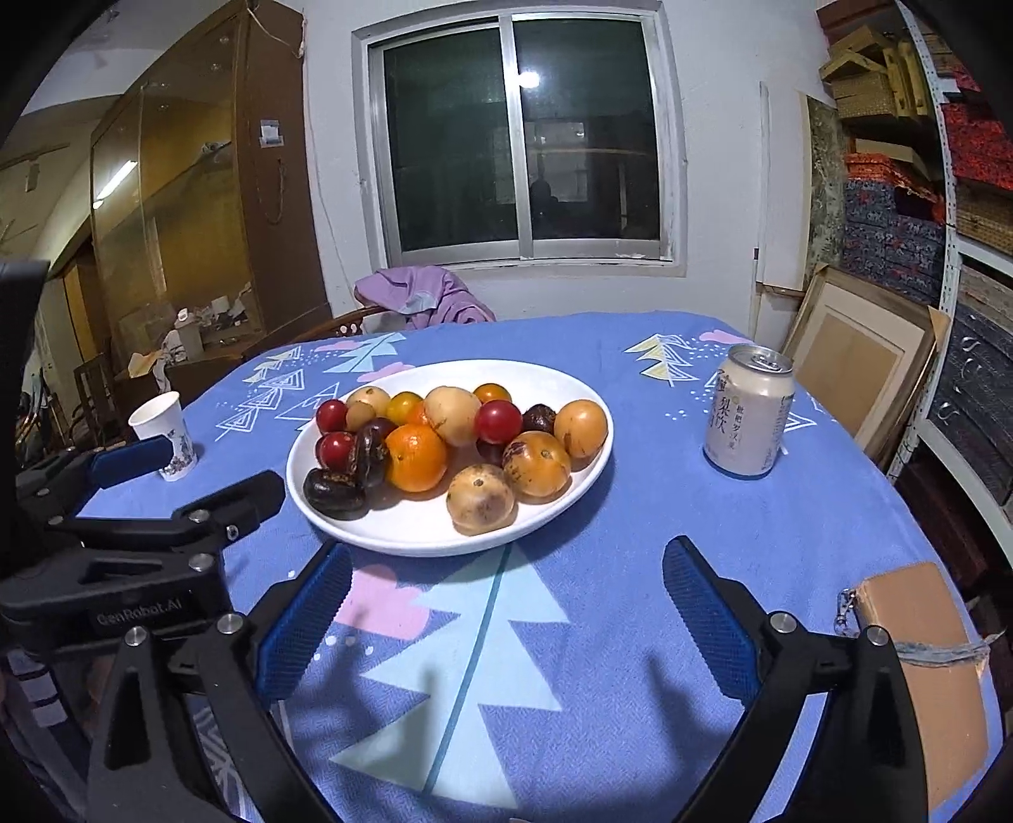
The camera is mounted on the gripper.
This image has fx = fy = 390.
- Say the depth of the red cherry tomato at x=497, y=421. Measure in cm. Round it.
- Roughly 25 centimetres from the viewpoint.
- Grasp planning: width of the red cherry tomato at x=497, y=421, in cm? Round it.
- Somewhere near 3 centimetres.
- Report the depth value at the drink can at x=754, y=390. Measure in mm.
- Close to 230 millimetres.
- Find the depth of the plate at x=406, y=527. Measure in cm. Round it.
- It's about 25 centimetres away.
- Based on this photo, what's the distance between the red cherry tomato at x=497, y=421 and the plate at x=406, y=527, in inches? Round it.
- Just about 4 inches.
